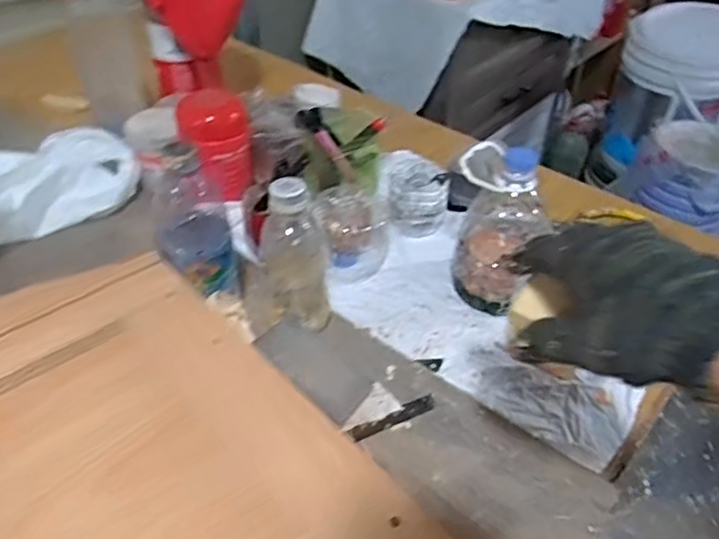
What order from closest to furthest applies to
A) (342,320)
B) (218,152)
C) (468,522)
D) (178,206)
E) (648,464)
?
(468,522) → (178,206) → (342,320) → (218,152) → (648,464)

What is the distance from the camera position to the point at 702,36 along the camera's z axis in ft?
5.013

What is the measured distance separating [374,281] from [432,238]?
0.107 meters

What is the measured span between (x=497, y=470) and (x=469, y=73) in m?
1.108

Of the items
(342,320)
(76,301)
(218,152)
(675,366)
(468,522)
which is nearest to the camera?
(675,366)

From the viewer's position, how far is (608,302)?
0.324m

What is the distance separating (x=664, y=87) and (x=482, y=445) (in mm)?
1344

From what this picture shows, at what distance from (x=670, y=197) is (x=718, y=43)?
399mm

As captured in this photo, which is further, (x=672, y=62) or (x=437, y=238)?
(x=672, y=62)

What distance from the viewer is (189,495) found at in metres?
0.327

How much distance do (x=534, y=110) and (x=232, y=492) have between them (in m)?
1.699

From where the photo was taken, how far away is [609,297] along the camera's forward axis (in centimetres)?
32.4

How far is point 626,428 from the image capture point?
57.1cm

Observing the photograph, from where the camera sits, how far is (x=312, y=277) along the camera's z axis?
1.995 ft

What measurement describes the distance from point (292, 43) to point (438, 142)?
2.516 feet

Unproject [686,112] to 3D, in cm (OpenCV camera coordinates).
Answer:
(79.4, -38.0, 153.7)

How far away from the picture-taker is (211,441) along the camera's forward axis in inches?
13.55

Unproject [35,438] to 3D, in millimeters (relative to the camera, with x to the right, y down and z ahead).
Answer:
(-179, 94, 351)

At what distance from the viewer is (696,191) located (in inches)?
56.54

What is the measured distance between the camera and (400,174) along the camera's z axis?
2.495 feet

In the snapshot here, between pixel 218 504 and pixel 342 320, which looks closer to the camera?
pixel 218 504

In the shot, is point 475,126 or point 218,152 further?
point 475,126

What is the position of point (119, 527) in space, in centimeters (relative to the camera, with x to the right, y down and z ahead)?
(-12.1, 13.0, 31.8)
